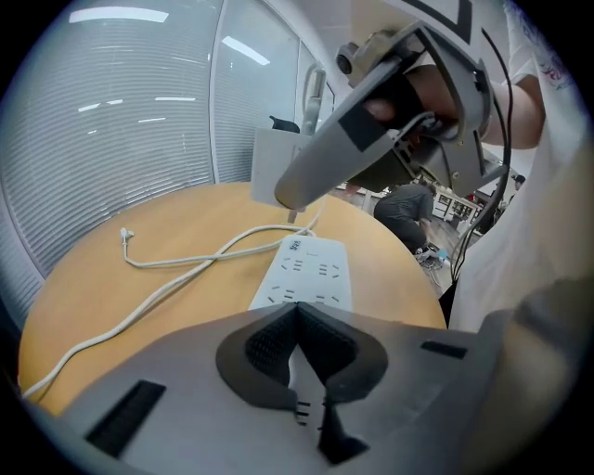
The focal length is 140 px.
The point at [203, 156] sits 0.663m from the camera.
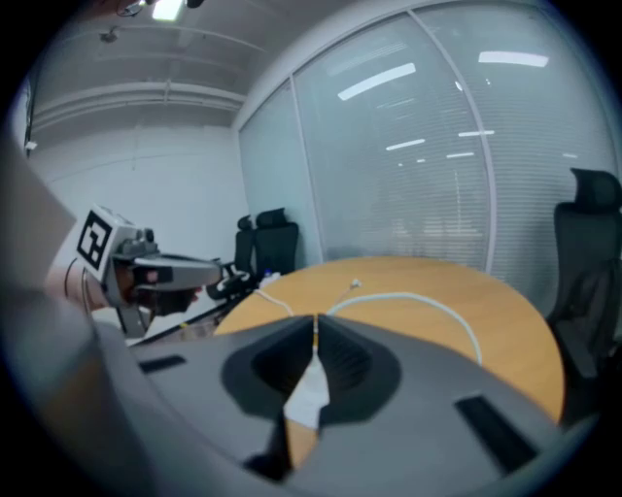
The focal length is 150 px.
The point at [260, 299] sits 0.537m from the camera.
